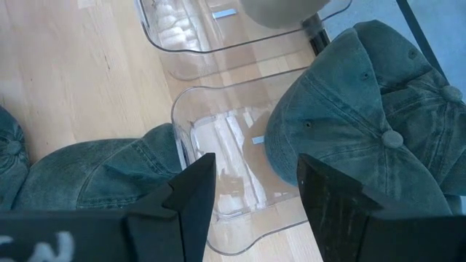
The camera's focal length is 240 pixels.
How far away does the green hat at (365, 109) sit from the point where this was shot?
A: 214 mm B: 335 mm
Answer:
A
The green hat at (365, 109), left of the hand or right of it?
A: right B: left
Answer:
A
